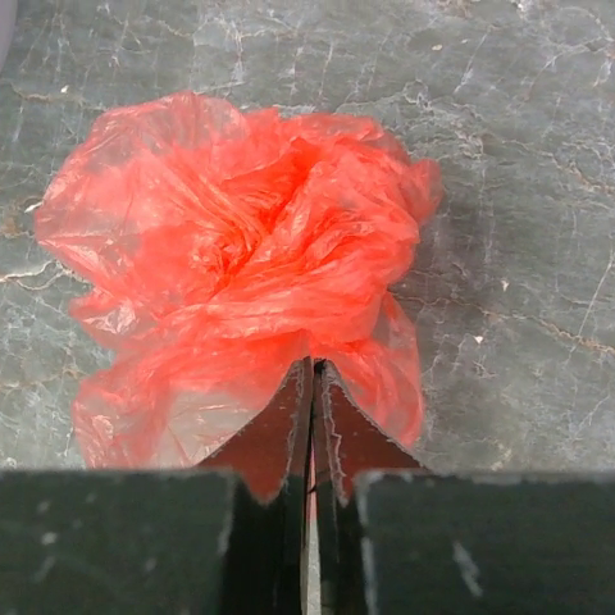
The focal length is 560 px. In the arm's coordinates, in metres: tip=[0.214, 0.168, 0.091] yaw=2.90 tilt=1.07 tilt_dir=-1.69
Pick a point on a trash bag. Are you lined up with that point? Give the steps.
Trash bag: at (232, 218)
Spot straight below the gripper: (362, 382)
Offset right in the picture ≈ -0.027 m
Offset up in the picture ≈ 0.048 m
Picture right, in the arm's axes = (cos(yaw), sin(yaw)) = (cos(2.90), sin(2.90)) = (-0.971, 0.239)
Picture up, in the arm's axes = (-sin(yaw), cos(yaw)) = (-0.239, -0.971)
Move = offset right * picture right + offset up * picture up = -0.027 * (-0.971, 0.239) + 0.048 * (-0.239, -0.971) = (0.015, -0.053) m
New position = tip + move = (0.214, 0.168) + (0.015, -0.053) = (0.229, 0.115) m
Distance to move = sqrt(0.015^2 + (-0.053)^2) = 0.055 m
Lined up (within 0.02 m)? 0.055 >= 0.02, so no
